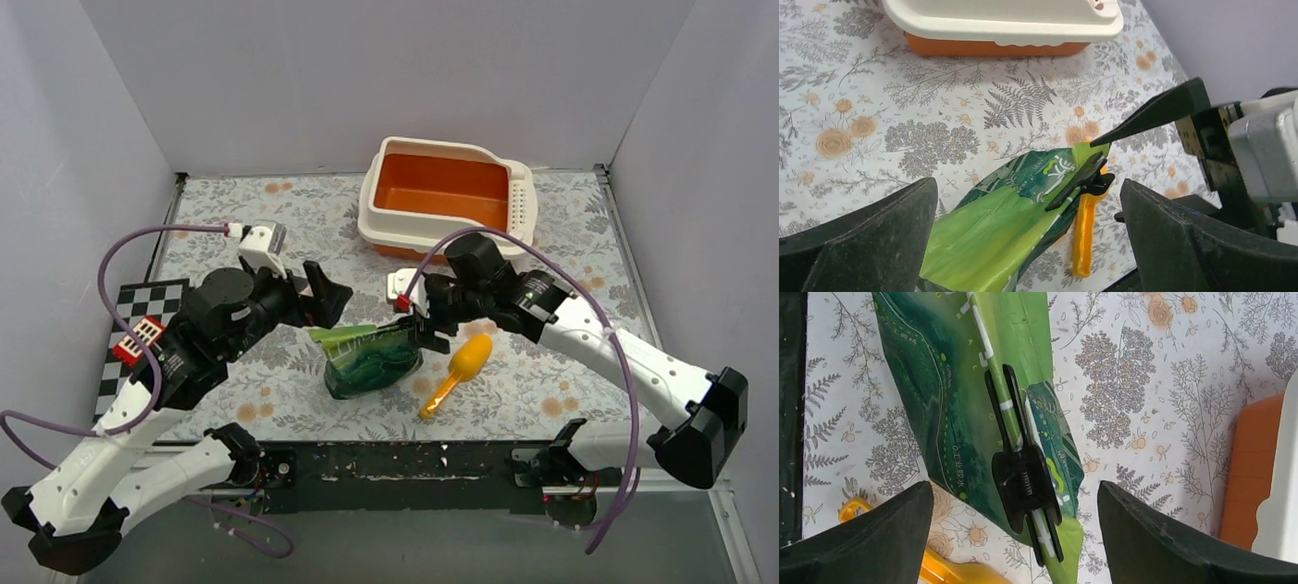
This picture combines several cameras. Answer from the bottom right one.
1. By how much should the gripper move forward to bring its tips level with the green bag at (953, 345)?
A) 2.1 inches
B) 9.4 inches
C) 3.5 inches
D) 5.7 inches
C)
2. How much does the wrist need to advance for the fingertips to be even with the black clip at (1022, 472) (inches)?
0.4 inches
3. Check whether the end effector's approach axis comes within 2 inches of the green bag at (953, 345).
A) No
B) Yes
B)
